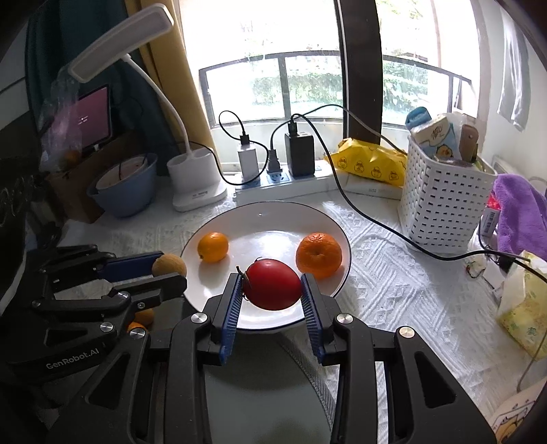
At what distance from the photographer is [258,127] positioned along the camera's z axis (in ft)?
5.657

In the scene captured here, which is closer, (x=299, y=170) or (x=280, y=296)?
(x=280, y=296)

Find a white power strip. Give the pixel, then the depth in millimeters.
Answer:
(290, 182), 320 millimeters

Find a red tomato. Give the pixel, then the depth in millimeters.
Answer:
[272, 284], 107 millimeters

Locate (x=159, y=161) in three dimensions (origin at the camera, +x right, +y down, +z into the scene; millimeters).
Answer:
(-262, -147, 437)

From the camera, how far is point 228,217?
0.881 feet

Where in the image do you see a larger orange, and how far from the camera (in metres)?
(318, 254), 0.182 metres

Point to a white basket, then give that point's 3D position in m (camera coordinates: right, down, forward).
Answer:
(444, 205), at (0.179, -0.019, 0.161)

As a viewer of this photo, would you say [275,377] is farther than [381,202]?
No

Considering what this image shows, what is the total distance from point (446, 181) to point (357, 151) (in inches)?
6.46

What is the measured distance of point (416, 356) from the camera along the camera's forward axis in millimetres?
51

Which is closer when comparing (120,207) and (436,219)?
(436,219)

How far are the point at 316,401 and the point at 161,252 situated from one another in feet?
0.557

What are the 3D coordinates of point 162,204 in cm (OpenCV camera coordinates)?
(-20.9, -3.7, 36.9)

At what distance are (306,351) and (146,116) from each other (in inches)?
19.89

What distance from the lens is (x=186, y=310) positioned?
0.629 feet

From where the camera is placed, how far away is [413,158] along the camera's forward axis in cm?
19.4

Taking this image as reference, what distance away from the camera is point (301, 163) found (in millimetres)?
314

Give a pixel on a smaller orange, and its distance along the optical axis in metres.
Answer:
(212, 246), 0.221 metres

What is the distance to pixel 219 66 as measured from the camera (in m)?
1.414

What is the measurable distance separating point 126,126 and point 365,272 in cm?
61.1

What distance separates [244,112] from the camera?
5.521 ft
